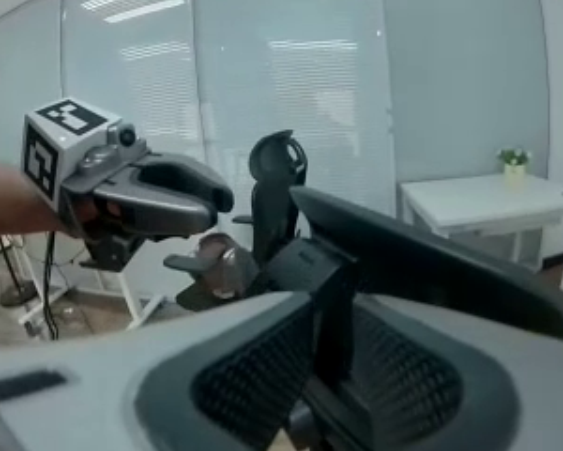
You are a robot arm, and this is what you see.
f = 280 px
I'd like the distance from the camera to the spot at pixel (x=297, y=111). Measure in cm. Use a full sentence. The z-distance from the camera to the spot at pixel (x=297, y=111) is 157.1 cm.
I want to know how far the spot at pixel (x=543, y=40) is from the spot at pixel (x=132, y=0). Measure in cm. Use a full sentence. The direct distance between the spot at pixel (x=543, y=40) and the spot at pixel (x=132, y=0) works out to 269.6 cm.
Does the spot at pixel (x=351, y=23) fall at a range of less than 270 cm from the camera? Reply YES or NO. YES
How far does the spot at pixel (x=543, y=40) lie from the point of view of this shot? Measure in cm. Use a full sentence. Along the camera's viewing axis, the spot at pixel (x=543, y=40) is 97.0 cm out.
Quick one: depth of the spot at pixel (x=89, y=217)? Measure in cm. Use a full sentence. The distance from the camera to the spot at pixel (x=89, y=217) is 23.0 cm.
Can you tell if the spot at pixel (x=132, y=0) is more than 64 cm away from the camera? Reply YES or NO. YES
